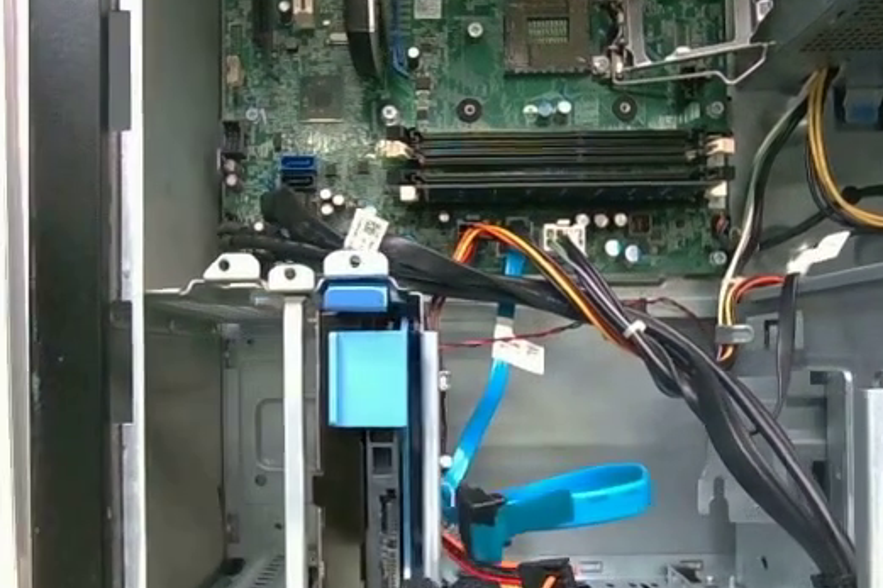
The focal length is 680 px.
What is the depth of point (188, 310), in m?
0.268
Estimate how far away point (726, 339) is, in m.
0.298
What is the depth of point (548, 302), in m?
0.274
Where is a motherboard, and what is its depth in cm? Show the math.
Pixel: (427, 82)
Opposite edges: (222, 110), (727, 110)
Size in the image = 727 - 222 = 505 px
Physical size: about 24.3 cm
Depth = focal length * physical size / size in the image = 680 * 24.3 / 505 = 32.7 cm
